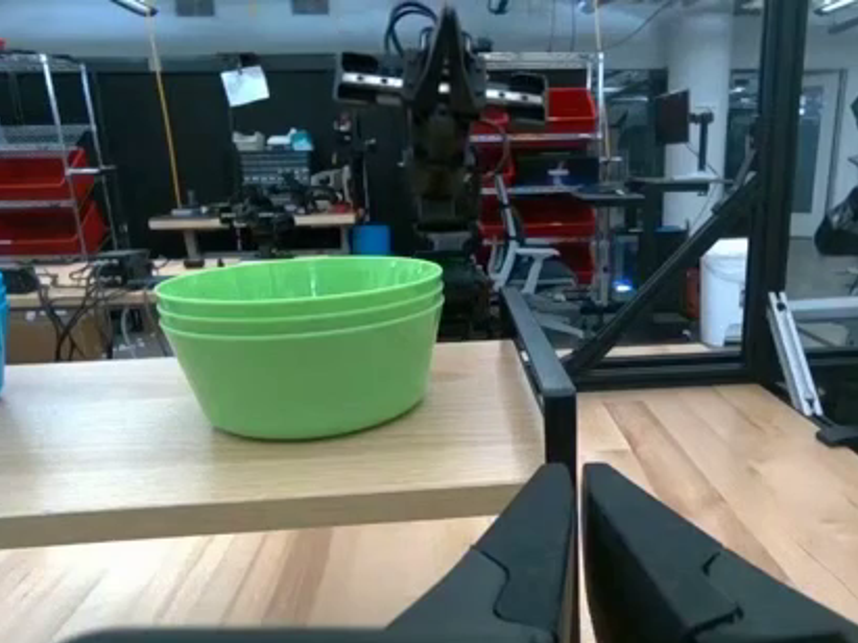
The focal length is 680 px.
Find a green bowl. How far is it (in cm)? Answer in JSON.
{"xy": [295, 385], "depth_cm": 24.9}
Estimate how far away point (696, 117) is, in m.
3.73
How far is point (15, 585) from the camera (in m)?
0.43
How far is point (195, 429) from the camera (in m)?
0.28
